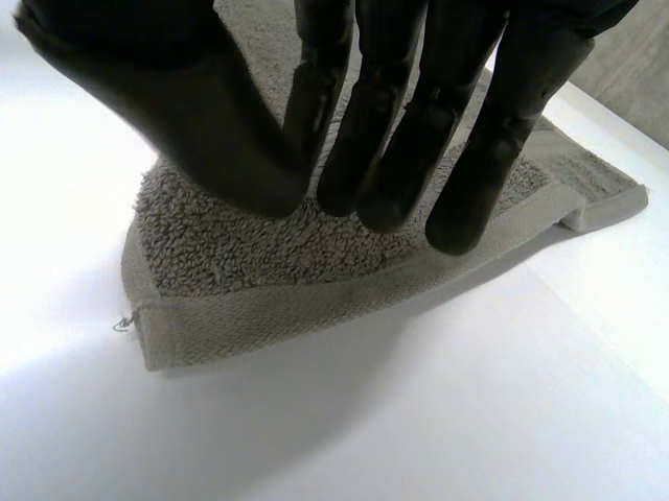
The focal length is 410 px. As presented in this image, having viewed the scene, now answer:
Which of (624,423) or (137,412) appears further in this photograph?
(624,423)

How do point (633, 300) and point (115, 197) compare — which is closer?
point (115, 197)

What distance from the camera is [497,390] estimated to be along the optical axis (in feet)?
0.464

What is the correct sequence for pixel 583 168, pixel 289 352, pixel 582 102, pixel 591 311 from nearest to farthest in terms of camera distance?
pixel 289 352, pixel 591 311, pixel 583 168, pixel 582 102

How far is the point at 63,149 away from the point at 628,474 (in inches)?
9.63

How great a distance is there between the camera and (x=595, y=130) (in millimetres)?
490

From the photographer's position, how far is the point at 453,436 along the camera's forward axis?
0.125m

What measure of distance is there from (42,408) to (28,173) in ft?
0.320

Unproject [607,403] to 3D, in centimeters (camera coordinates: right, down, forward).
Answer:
(10.7, 6.1, 15.8)

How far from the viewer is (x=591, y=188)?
0.280 metres

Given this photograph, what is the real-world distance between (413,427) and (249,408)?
0.160 feet

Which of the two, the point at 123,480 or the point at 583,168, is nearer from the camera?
the point at 123,480

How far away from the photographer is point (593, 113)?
566 millimetres

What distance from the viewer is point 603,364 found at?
0.561 feet

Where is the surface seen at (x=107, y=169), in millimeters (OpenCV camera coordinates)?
(-92, -32, 169)

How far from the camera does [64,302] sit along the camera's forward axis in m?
0.124

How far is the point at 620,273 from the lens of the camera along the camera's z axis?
0.751 feet

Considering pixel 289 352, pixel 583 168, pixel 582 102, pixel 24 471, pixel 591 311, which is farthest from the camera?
pixel 582 102

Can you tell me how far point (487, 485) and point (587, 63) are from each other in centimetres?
70.8

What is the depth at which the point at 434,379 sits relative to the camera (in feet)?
0.444

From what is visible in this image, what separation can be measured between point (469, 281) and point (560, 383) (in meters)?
0.051

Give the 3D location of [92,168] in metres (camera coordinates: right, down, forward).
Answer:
(-0.097, -0.032, 0.167)

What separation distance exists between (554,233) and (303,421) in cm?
18.4
